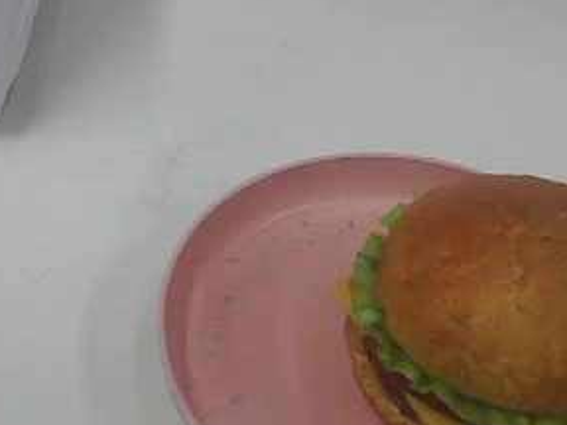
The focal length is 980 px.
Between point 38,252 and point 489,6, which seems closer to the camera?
point 38,252

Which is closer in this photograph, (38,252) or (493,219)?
(493,219)

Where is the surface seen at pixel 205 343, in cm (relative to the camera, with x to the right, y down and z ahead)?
(-3.4, 5.8, 43.3)

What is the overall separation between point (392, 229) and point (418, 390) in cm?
6.6

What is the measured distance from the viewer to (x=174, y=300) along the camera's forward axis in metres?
0.43

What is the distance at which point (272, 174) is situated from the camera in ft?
1.56

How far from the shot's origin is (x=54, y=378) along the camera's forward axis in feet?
1.38

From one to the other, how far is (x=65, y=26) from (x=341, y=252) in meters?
0.25

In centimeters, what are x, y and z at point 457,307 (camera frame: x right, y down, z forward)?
(6.0, 3.3, 34.9)

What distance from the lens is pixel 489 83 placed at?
58.5 cm

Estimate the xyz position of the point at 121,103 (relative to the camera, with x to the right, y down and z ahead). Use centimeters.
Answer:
(-9.2, -6.2, 55.6)

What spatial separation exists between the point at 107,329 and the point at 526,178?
0.19 metres

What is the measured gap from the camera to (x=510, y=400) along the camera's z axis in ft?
1.13

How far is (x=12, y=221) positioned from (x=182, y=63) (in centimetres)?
15.4

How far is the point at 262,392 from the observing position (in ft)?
1.37

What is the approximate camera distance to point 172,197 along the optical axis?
50.3 centimetres

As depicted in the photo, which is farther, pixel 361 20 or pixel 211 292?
pixel 361 20

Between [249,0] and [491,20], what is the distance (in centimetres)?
15.0

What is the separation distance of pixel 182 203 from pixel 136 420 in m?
0.13

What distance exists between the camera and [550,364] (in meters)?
0.34

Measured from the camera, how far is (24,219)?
1.596 ft

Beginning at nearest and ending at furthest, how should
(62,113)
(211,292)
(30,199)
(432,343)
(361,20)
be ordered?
(432,343), (211,292), (30,199), (62,113), (361,20)

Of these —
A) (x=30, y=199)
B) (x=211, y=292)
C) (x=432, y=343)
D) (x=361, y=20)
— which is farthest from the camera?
(x=361, y=20)
